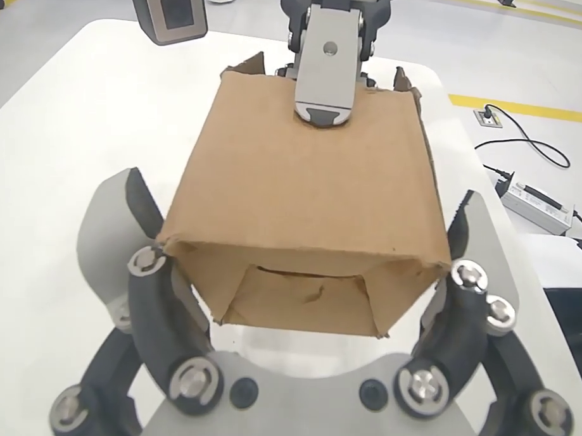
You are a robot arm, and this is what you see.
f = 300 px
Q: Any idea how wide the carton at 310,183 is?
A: 8.0 cm
